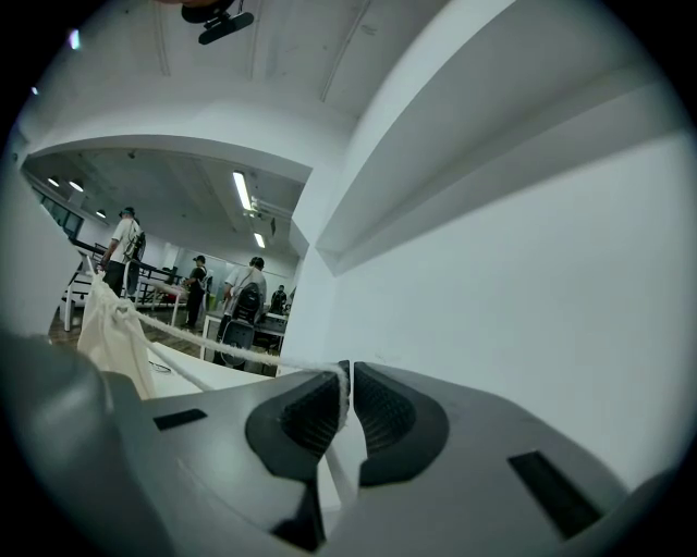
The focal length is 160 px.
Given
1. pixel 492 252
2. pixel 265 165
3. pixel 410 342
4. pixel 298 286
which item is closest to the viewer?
pixel 492 252

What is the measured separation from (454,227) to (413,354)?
0.259 meters

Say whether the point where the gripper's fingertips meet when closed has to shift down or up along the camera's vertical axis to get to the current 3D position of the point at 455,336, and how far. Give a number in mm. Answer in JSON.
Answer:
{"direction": "down", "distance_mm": 38}

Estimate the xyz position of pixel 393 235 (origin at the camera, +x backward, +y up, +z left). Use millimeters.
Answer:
(-493, 135, -134)

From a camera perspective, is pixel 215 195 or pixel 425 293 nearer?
pixel 425 293

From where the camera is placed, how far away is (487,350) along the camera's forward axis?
17.2cm

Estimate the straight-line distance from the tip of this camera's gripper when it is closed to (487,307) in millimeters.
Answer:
218

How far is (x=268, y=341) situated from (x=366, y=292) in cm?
247.0

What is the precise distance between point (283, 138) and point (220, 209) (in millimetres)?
5092

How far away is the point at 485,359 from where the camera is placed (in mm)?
171

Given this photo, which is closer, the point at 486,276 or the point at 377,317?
the point at 486,276

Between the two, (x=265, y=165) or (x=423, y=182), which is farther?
(x=265, y=165)

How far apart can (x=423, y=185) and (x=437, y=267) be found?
25.6cm

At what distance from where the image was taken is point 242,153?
3.407ft

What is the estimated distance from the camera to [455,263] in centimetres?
26.3

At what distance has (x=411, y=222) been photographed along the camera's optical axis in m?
0.420

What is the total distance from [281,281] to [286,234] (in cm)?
182.1

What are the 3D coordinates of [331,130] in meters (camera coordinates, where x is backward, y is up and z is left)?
(-1.290, 1.474, 0.187)

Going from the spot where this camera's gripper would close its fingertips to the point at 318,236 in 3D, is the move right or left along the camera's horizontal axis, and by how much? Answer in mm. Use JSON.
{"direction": "left", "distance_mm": 178}

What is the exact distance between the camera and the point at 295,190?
10.175 feet

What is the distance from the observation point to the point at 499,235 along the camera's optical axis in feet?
0.633

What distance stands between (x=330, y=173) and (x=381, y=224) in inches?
32.92

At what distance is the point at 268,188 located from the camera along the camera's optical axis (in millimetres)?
3133

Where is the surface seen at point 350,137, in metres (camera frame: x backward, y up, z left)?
(-1.360, 1.430, 0.004)

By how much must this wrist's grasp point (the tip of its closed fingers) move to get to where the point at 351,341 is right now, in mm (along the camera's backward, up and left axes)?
(-452, -167, -9)

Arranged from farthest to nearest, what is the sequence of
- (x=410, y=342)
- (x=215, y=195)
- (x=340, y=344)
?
(x=215, y=195), (x=340, y=344), (x=410, y=342)

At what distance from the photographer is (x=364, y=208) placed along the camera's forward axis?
555 mm
